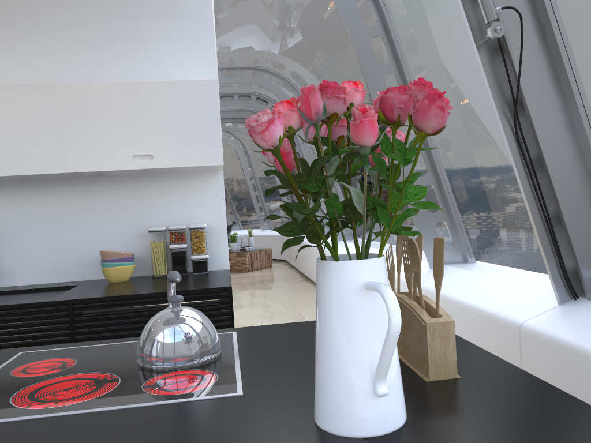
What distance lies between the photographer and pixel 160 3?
3.33 meters

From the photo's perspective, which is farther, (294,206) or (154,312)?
(154,312)

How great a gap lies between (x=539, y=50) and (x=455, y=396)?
1864 millimetres

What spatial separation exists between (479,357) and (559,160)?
4.77ft

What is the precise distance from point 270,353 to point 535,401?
0.65m

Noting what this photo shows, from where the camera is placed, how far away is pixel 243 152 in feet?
42.1

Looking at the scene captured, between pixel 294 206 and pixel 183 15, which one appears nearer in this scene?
pixel 294 206

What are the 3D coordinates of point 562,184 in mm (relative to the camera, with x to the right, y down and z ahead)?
(1198, -167, 2297)

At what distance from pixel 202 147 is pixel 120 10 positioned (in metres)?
1.11

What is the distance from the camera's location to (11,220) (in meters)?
3.23

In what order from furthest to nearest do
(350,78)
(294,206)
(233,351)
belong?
(350,78) > (233,351) > (294,206)

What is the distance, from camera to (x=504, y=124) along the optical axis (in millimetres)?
2343

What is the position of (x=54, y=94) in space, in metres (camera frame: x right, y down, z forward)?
(-1.38, -0.73, 2.93)

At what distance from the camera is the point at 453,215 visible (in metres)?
3.87

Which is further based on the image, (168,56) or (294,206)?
(168,56)

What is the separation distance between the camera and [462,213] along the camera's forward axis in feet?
12.4

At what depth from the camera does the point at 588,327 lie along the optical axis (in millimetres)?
2091

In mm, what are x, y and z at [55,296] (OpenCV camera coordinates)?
(-1306, 407, 2787)

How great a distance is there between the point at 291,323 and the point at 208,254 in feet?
5.65

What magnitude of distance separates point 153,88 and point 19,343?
1553mm

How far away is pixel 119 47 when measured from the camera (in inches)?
130

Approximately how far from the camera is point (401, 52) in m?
3.78

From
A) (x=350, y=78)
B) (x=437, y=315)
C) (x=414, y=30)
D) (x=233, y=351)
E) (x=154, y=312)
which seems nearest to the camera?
(x=437, y=315)
